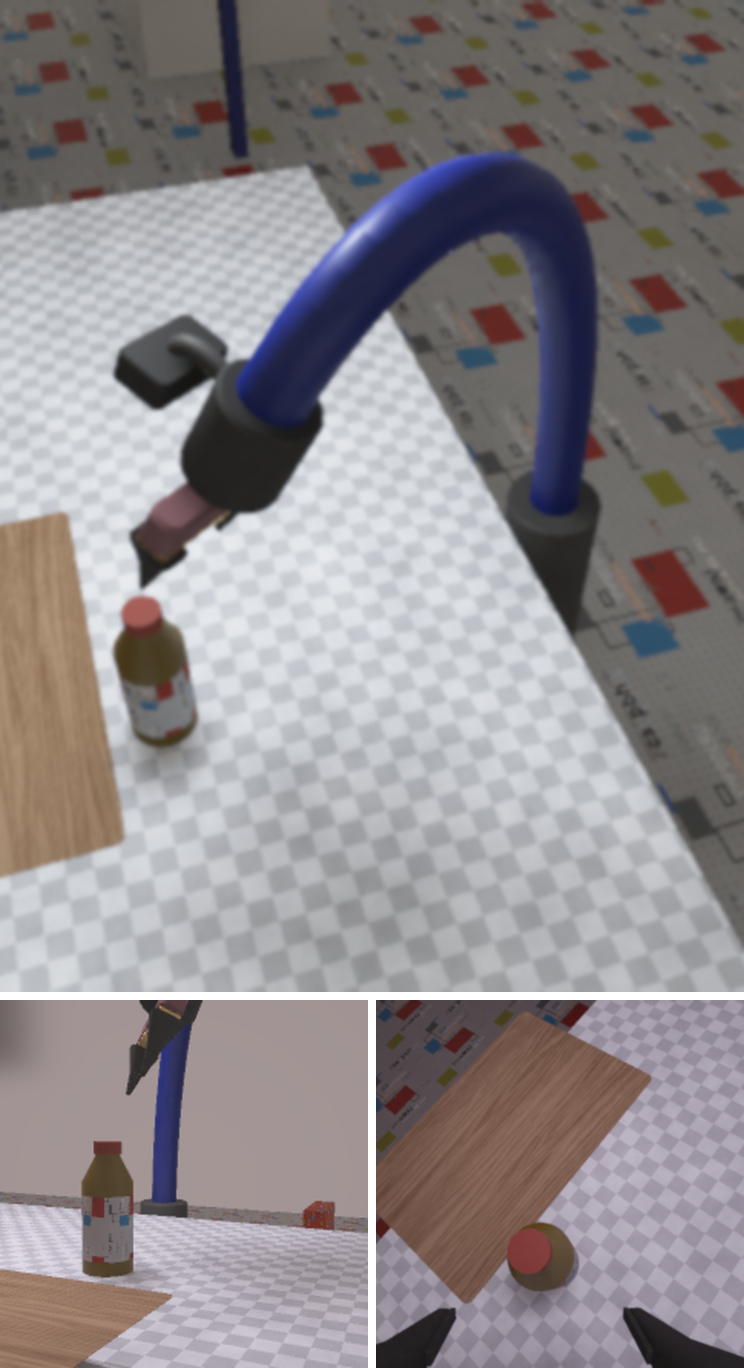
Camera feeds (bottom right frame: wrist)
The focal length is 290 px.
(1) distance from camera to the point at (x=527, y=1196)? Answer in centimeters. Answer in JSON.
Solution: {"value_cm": 35.4}
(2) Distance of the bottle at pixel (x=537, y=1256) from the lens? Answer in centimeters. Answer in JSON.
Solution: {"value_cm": 19.4}
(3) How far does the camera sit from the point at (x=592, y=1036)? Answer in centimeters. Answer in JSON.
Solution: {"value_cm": 42.0}
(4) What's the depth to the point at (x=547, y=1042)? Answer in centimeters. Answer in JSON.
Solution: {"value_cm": 42.6}
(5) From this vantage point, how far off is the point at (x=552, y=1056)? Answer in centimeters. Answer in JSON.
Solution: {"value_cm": 41.7}
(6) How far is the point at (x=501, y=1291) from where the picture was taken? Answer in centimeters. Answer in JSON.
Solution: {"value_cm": 32.3}
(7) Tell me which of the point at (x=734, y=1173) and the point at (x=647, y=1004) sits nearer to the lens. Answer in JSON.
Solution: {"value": "point at (x=734, y=1173)"}
